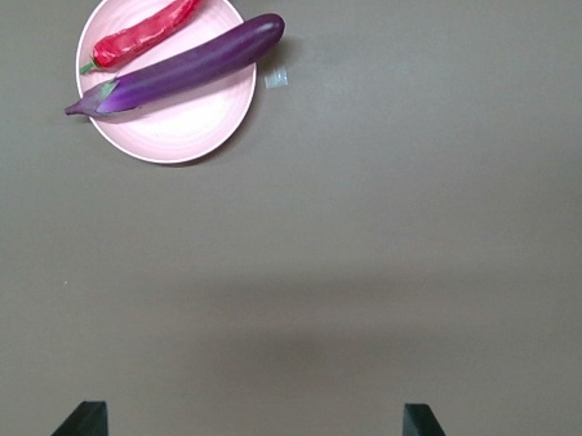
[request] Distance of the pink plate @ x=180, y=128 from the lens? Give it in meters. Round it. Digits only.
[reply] 0.56
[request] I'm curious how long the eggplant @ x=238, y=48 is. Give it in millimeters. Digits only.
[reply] 231
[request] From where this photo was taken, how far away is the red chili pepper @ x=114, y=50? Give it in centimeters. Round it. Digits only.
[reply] 53
